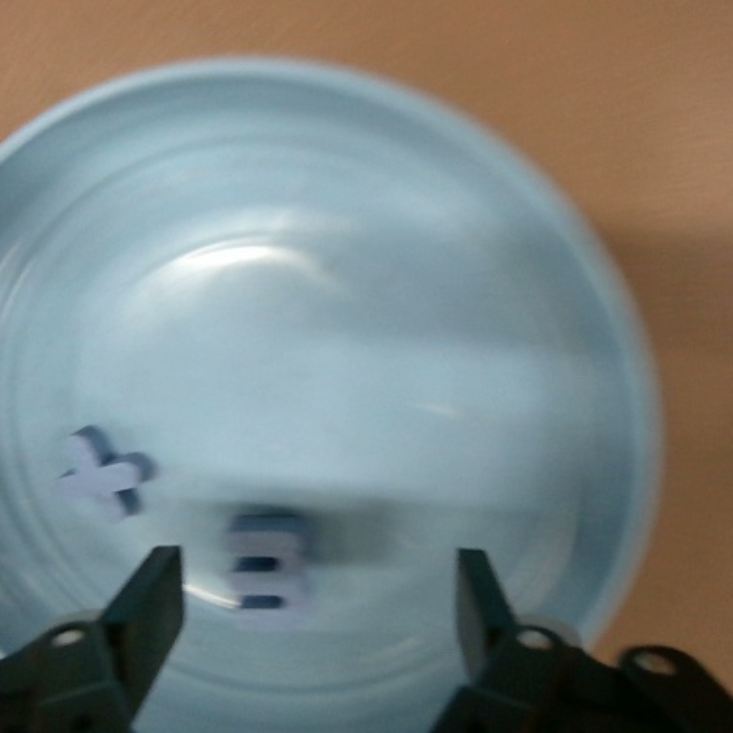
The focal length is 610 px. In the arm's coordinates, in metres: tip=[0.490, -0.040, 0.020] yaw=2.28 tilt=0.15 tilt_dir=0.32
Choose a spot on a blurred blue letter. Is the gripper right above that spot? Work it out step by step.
Blurred blue letter: at (270, 559)
Going straight down, the gripper lands at: (326, 551)
Error right in the image ~ -0.017 m
Error up in the image ~ -0.001 m
Image right, in the arm's axes = (cos(yaw), sin(yaw)) = (cos(2.28), sin(2.28)) = (-0.651, 0.759)
Image up, in the arm's axes = (-sin(yaw), cos(yaw)) = (-0.759, -0.651)
Move = error right * image right + error up * image up = -0.017 * (-0.651, 0.759) + (-0.001) * (-0.759, -0.651) = (0.012, -0.012) m
Target = tip + move = (0.490, -0.040) + (0.012, -0.012) = (0.502, -0.052) m
Distance to move = sqrt(0.012**2 + (-0.012)**2) = 0.017 m
Lined up (within 0.02 m)? 0.017 < 0.02, so yes
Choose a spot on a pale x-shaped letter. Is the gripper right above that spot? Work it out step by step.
Pale x-shaped letter: at (102, 479)
Going straight down, the gripper lands at: (326, 551)
Error right in the image ~ -0.064 m
Error up in the image ~ 0.026 m
Image right, in the arm's axes = (cos(yaw), sin(yaw)) = (cos(2.28), sin(2.28)) = (-0.651, 0.759)
Image up, in the arm's axes = (-sin(yaw), cos(yaw)) = (-0.759, -0.651)
Move = error right * image right + error up * image up = -0.064 * (-0.651, 0.759) + 0.026 * (-0.759, -0.651) = (0.022, -0.066) m
Target = tip + move = (0.490, -0.040) + (0.022, -0.066) = (0.512, -0.106) m
Distance to move = sqrt(0.022**2 + (-0.066)**2) = 0.070 m
Lined up (within 0.02 m)? 0.070 >= 0.02, so no
